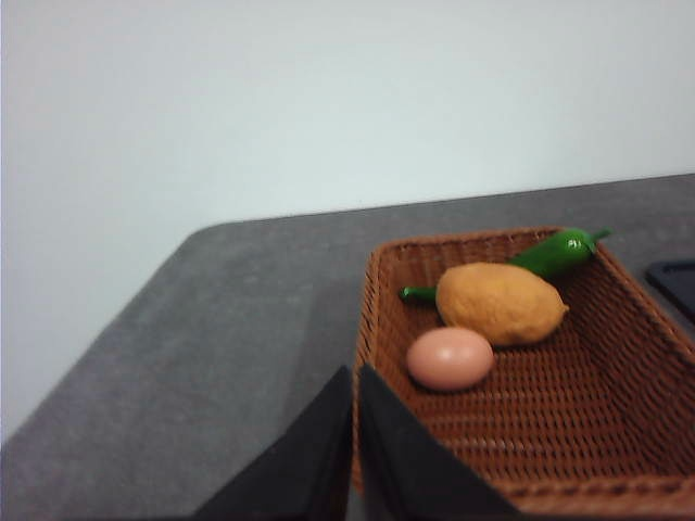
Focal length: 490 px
The estimated distance from the wicker basket seen at 608,435 to the surface at 543,126 is twenty inches.
In this image, the depth of the wicker basket seen at 608,435 is roughly twelve inches.
From the lens, the surface at 268,167 is about twenty-eight inches away.
Of the two, the surface at 604,372 and the surface at 543,126, the farther is the surface at 543,126.
Taking depth into account, the surface at 48,210 and the surface at 213,172 are ten inches apart.
From the lens, the surface at 213,172 is about twenty-nine inches away.
